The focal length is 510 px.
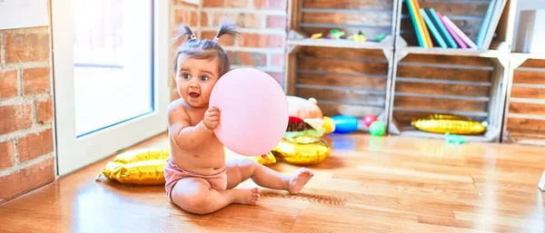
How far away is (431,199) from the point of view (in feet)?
5.08

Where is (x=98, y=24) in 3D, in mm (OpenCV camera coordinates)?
(-1038, -553, 3035)

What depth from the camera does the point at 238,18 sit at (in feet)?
8.80

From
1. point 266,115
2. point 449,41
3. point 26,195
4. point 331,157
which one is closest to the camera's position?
point 266,115

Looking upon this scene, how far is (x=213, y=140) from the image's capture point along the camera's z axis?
1.39 metres

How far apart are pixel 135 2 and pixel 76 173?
87 cm

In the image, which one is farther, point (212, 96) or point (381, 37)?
point (381, 37)

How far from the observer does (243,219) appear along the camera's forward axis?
1335mm

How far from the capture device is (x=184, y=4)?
2484mm

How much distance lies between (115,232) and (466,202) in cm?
101

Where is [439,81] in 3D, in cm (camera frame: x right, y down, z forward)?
(87, -19, 266)

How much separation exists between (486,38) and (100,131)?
1730 mm

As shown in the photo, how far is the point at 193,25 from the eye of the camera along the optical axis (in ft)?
8.57

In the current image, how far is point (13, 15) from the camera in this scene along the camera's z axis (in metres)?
1.35

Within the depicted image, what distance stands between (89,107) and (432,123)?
1681 mm

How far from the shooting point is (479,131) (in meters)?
2.46

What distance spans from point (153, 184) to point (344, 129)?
45.9 inches

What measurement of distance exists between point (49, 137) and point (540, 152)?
1.97m

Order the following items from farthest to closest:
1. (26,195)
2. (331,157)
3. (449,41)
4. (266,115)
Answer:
1. (449,41)
2. (331,157)
3. (26,195)
4. (266,115)

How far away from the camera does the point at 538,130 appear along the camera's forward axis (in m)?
2.54

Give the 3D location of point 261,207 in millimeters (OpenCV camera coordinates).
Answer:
(-32, 256, 1432)

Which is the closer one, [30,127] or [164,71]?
[30,127]
